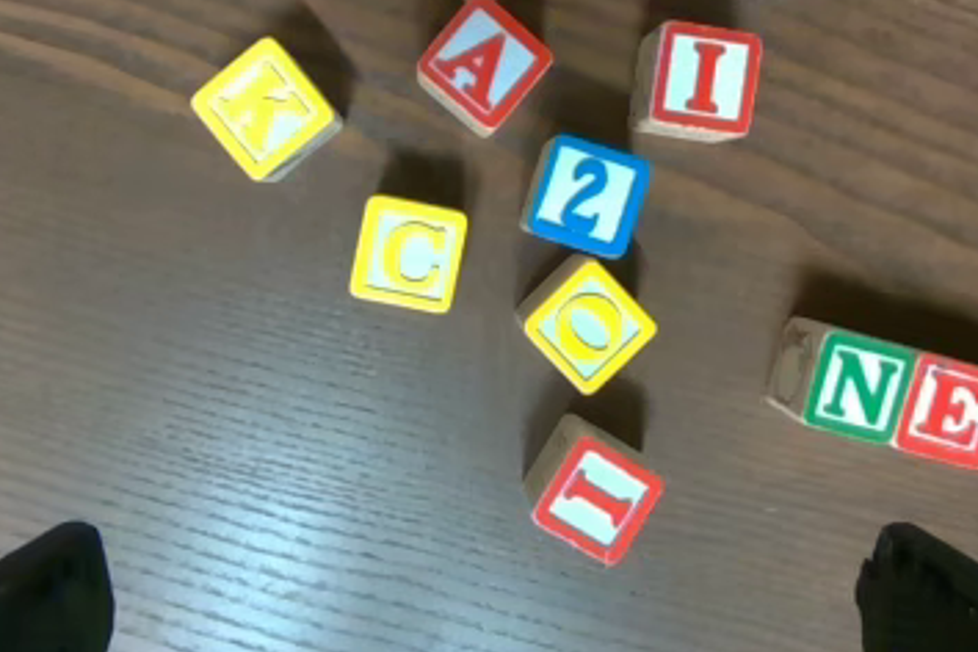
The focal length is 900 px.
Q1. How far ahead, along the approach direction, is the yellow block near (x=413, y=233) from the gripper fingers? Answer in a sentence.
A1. The yellow block near (x=413, y=233) lies ahead of the gripper tips, along the gripper axis, by 16.4 centimetres.

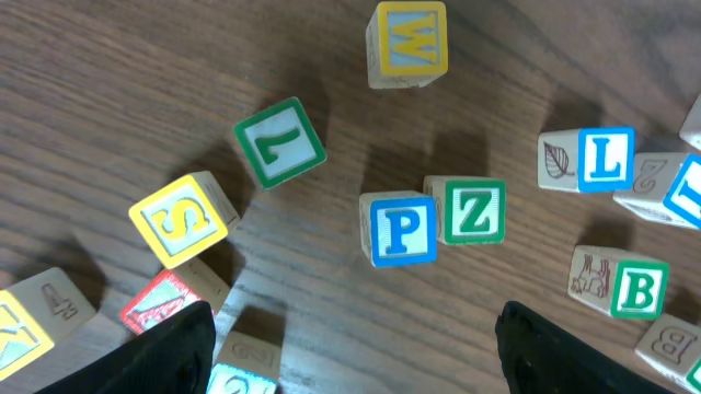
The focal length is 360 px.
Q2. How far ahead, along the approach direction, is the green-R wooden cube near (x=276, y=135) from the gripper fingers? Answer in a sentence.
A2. The green-R wooden cube near (x=276, y=135) lies ahead of the gripper tips, along the gripper axis, by 7.2 centimetres.

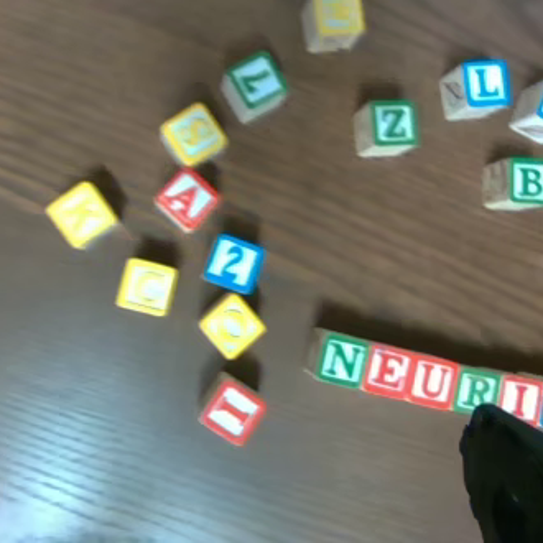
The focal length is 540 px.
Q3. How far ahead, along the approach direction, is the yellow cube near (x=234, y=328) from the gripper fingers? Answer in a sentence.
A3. The yellow cube near (x=234, y=328) lies ahead of the gripper tips, along the gripper axis, by 20.0 centimetres.

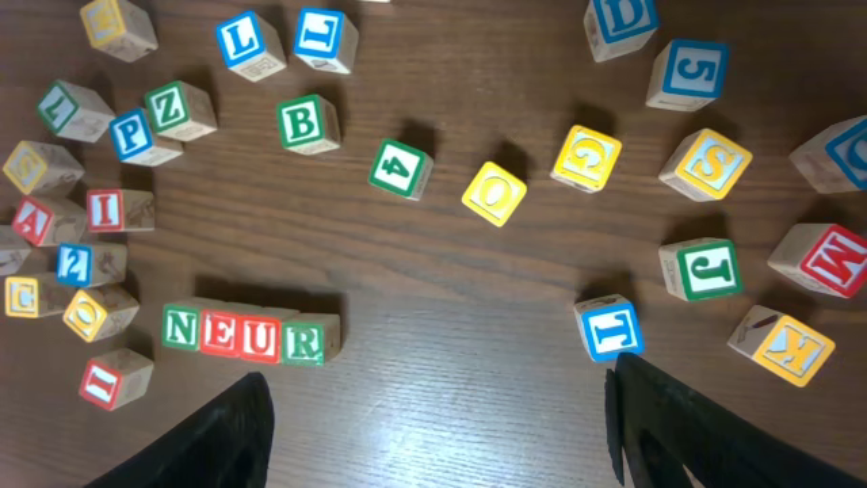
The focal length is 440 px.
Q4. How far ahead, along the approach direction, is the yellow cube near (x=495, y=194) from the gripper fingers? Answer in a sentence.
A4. The yellow cube near (x=495, y=194) lies ahead of the gripper tips, along the gripper axis, by 18.0 centimetres.

